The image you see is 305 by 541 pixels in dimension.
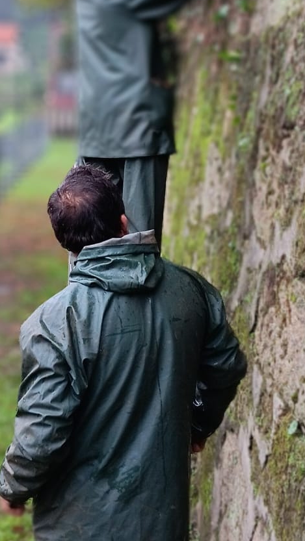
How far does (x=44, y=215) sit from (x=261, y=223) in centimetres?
1340

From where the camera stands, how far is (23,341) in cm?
262

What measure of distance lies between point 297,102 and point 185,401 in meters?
1.14

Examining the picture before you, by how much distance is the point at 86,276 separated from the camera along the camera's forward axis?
2631 millimetres

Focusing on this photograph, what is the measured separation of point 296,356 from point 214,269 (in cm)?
117

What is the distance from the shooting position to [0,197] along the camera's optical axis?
64.6 feet

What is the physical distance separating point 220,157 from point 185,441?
6.23 ft

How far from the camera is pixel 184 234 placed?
16.4ft

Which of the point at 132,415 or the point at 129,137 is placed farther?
the point at 129,137

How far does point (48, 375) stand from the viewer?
256 centimetres

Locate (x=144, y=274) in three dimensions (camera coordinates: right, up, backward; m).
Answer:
(-0.02, -0.01, -2.64)

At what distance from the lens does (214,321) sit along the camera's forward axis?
9.41 ft

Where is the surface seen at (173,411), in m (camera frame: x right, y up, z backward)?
(0.05, -0.36, -2.71)

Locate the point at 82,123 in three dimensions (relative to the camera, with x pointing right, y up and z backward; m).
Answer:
(-0.32, 0.67, -4.58)

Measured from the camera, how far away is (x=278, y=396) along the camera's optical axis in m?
3.29

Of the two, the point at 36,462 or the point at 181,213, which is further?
the point at 181,213

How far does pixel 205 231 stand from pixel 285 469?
1.60m

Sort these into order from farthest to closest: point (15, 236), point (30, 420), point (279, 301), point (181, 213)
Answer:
point (15, 236) > point (181, 213) > point (279, 301) > point (30, 420)

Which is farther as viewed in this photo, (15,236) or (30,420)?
(15,236)

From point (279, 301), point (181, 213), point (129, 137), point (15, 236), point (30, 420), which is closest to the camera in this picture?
point (30, 420)

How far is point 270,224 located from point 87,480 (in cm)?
124

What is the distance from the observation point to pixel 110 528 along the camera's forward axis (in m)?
2.69

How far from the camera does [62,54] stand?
128ft
